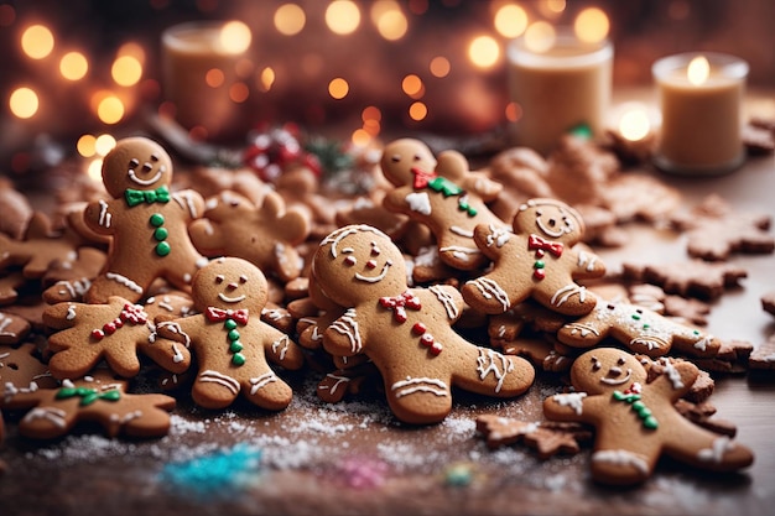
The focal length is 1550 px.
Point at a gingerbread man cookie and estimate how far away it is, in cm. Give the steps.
Pixel: (406, 329)
Opposite edges: (320, 248), (513, 396)
Span in the image = √((513 − 320)² + (396 − 248)²) = 243 px
Real span ≈ 10.4 cm
Depth = focal length × real span / span in the image = 1550 × 10.4 / 243 = 66.3 cm
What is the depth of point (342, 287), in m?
0.668
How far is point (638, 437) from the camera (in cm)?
61.9
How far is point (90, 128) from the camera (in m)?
0.984
